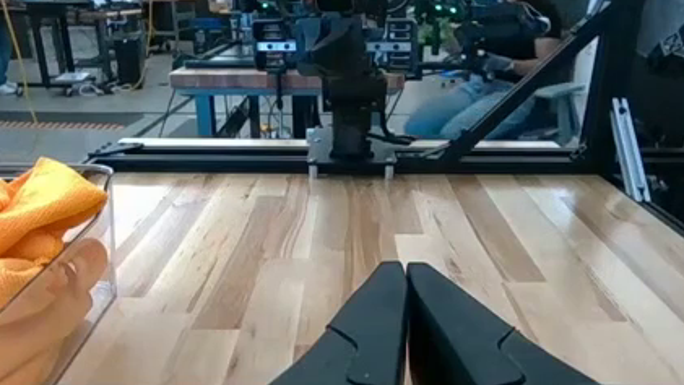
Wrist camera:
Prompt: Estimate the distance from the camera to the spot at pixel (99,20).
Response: 15 feet

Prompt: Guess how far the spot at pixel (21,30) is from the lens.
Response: 16 feet

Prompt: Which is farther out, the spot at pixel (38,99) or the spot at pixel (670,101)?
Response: the spot at pixel (38,99)

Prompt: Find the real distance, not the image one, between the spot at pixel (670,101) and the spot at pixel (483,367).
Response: 10 feet

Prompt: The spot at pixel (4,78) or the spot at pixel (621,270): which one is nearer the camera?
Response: the spot at pixel (621,270)

